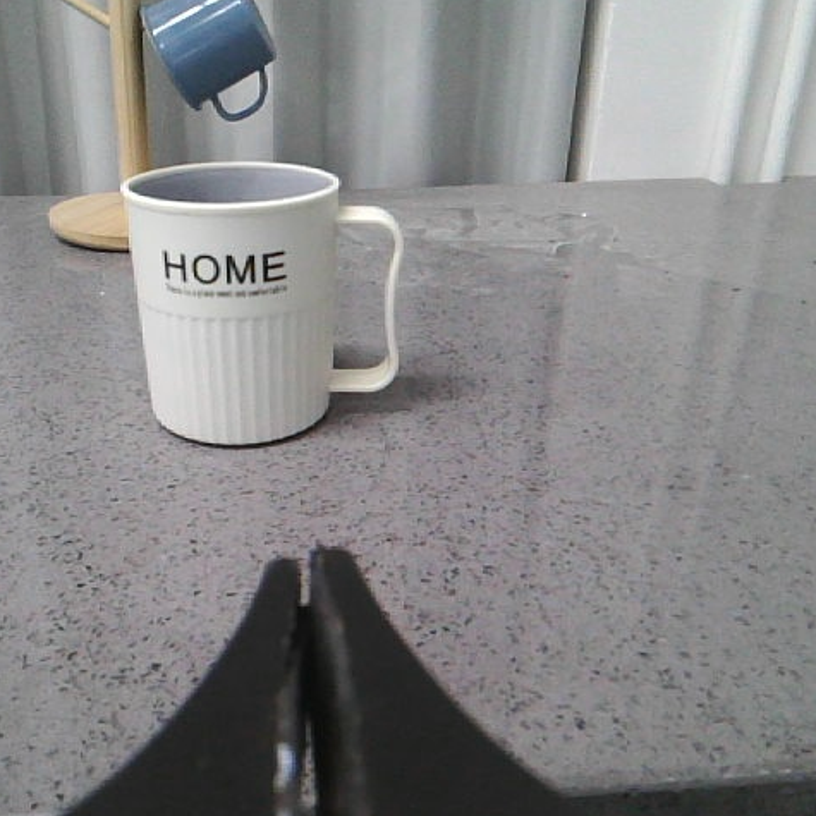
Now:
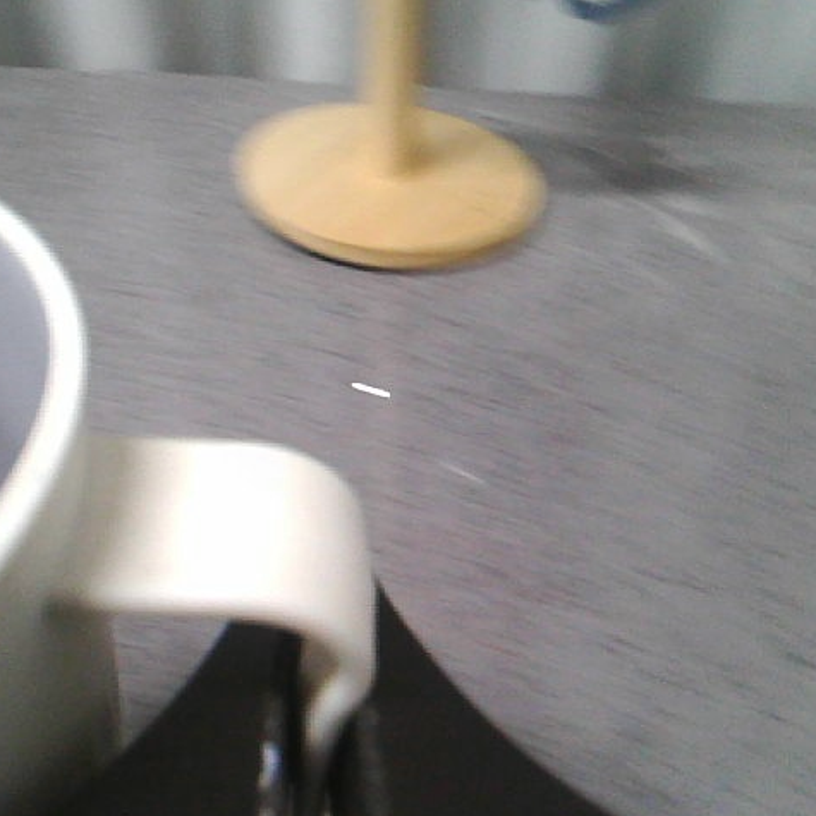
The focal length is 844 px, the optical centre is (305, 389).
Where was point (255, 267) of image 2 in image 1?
[53, 256]
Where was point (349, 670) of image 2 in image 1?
moved
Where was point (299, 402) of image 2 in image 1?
[78, 291]
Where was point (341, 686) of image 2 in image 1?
moved
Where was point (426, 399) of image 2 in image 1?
hidden
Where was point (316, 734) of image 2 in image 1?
moved
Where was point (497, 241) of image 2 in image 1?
hidden
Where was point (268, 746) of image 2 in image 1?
on the gripper
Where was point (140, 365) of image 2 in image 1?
out of view
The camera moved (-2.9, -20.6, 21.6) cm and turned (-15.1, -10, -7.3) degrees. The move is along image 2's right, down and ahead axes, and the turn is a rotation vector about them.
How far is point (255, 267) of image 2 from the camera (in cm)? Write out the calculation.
Same point in image 1: (53, 256)
Lens distortion: small
Without the rotation = (53, 256) rotated by (15.1, 10, 7.3) degrees = (227, -2)
Parallax in y = -2 - 267 = -269 px
Pixels from centre = -2 - 389 = -391 px
Depth = (focal length × move down - pixels from centre × move ahead) / parallax = (844 × (-20.6) - (-391) × 21.6) / (-269) = (-17386.4 - (-8445.6)) / (-269) = -8940.8 / (-269) = 33.2 cm
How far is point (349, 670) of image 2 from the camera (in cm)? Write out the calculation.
Same point in image 1: it moved, so can't triangulate
Estimated depth ≈ 7.5 cm
